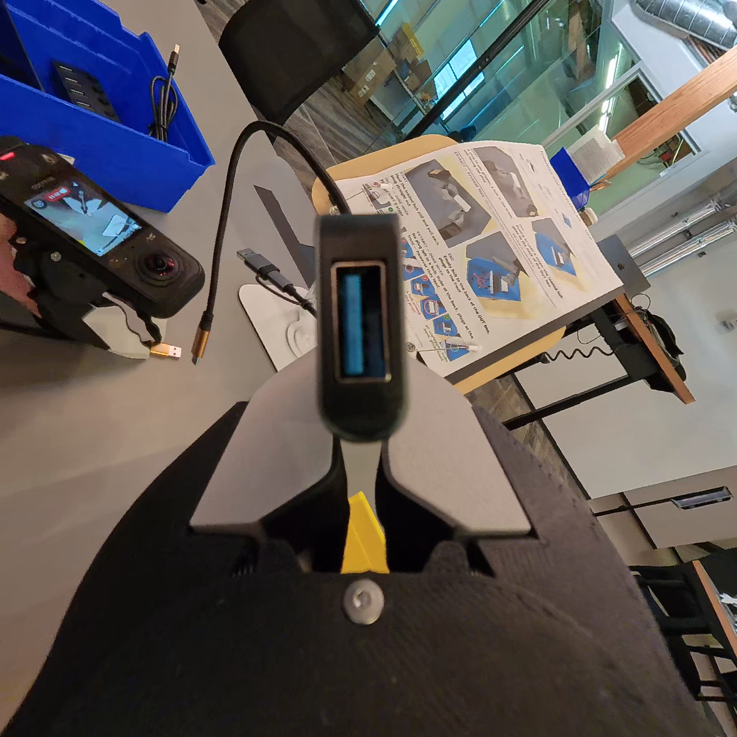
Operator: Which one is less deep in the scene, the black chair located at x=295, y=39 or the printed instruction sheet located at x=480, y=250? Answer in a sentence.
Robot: Of the black chair located at x=295, y=39 and the printed instruction sheet located at x=480, y=250, nearest the camera position is the printed instruction sheet.
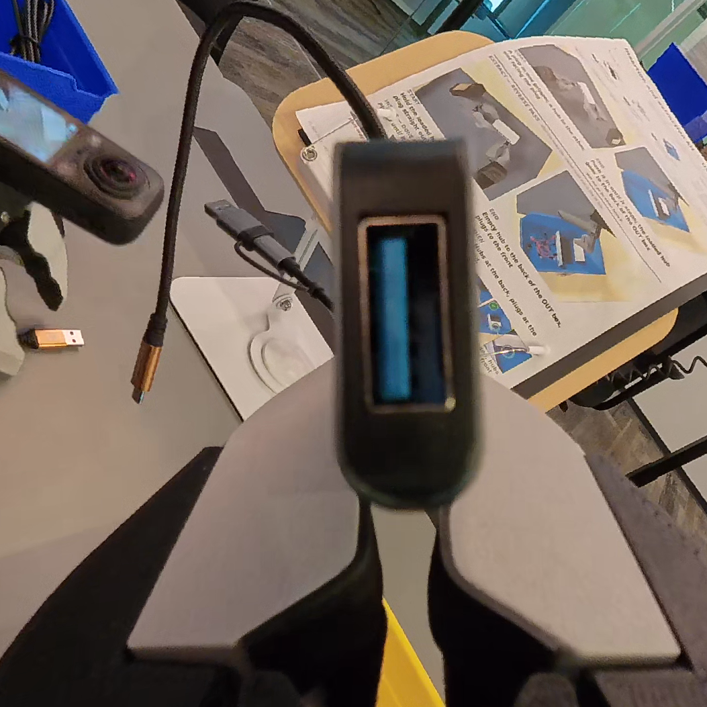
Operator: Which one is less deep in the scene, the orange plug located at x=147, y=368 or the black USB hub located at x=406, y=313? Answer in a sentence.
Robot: Of the orange plug located at x=147, y=368 and the black USB hub located at x=406, y=313, nearest the camera position is the black USB hub.
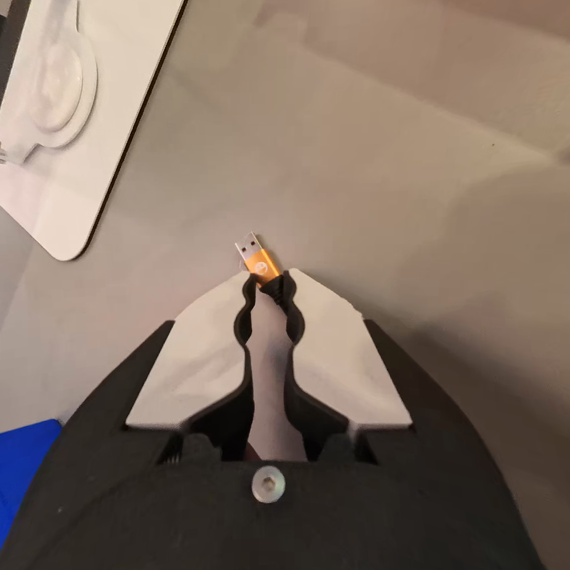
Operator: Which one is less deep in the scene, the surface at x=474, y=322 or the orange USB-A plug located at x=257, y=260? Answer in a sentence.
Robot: Of the surface at x=474, y=322 and the orange USB-A plug located at x=257, y=260, nearest the camera position is the surface at x=474, y=322.
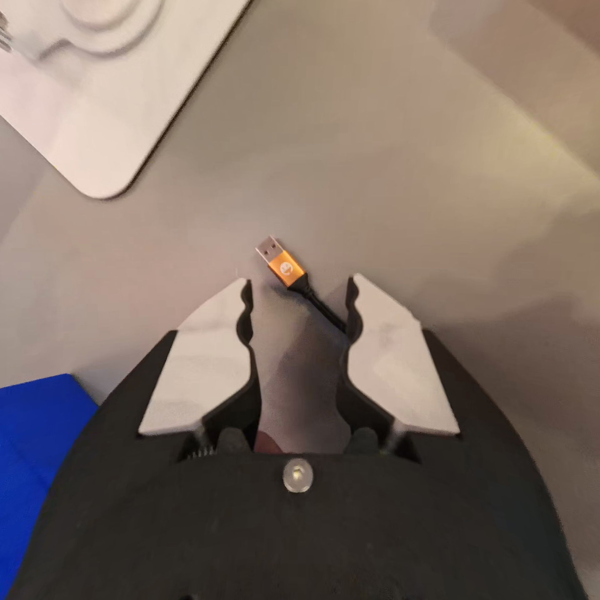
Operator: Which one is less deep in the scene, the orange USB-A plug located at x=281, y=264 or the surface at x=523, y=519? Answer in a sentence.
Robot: Of the orange USB-A plug located at x=281, y=264 and the surface at x=523, y=519, nearest the camera position is the surface at x=523, y=519.
